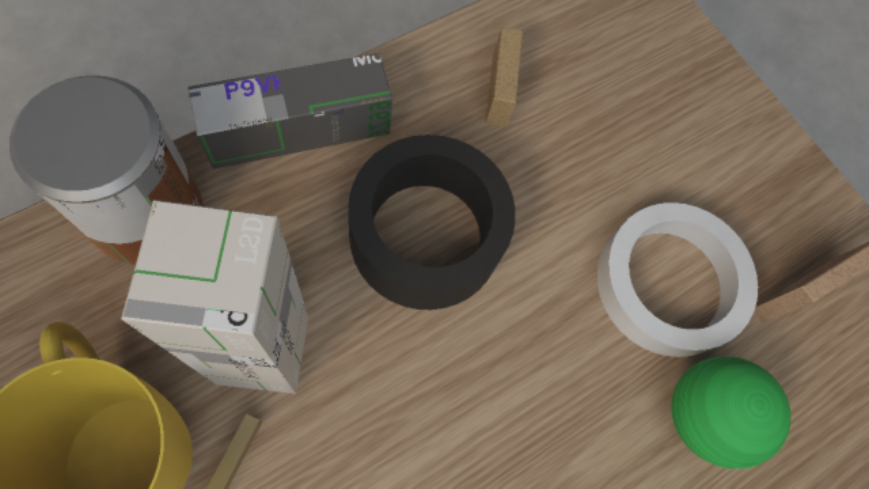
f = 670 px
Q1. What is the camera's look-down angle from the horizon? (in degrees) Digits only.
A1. 69

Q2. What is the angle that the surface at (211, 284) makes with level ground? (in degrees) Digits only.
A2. 0

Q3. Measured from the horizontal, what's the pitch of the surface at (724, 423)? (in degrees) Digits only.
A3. 38

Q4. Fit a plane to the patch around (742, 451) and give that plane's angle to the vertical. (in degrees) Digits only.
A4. 38

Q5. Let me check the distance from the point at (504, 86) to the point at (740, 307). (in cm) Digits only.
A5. 21.8

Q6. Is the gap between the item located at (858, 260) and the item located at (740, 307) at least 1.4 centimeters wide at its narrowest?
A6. No

